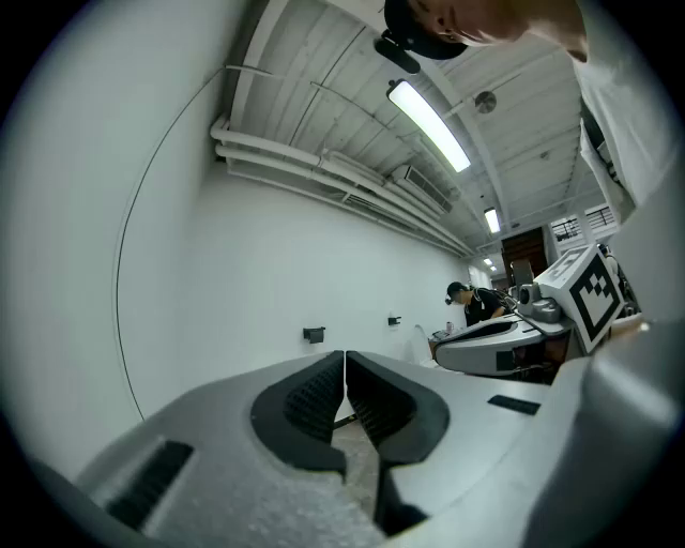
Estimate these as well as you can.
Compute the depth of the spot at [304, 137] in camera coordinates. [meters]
1.36 m
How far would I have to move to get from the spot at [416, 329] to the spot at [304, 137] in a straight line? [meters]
2.93 m
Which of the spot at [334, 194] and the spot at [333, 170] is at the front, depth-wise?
The spot at [333, 170]
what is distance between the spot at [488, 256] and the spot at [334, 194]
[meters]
5.72 m
